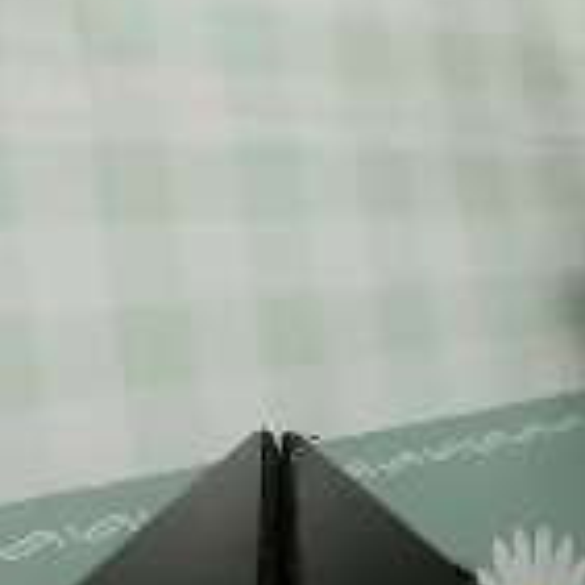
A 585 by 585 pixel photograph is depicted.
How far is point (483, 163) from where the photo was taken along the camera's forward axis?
60.7 centimetres

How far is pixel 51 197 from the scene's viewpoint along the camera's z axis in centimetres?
44.4

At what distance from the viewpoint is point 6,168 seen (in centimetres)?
43.4

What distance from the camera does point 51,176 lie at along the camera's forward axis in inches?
17.54

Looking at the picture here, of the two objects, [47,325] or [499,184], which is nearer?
[47,325]

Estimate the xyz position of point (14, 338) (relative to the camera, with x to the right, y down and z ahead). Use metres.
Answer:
(-0.118, 0.019, 0.422)

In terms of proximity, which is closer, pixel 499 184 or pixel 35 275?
pixel 35 275

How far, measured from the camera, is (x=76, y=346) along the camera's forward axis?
1.436 ft

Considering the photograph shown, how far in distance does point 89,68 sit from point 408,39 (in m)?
0.21

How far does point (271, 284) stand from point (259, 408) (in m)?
0.06

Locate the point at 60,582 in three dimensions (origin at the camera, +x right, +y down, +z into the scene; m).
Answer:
(-0.097, 0.122, 0.414)

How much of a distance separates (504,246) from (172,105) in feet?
0.75

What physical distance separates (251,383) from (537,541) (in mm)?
213

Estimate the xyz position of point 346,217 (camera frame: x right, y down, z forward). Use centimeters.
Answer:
(2.9, -4.0, 53.8)

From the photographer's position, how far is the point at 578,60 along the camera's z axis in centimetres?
67.9

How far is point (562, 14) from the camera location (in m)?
0.68

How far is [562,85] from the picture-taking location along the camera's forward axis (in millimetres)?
664

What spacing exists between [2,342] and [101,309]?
0.05 m

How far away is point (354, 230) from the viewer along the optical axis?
1.771 ft

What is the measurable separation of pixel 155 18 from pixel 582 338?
33.0cm
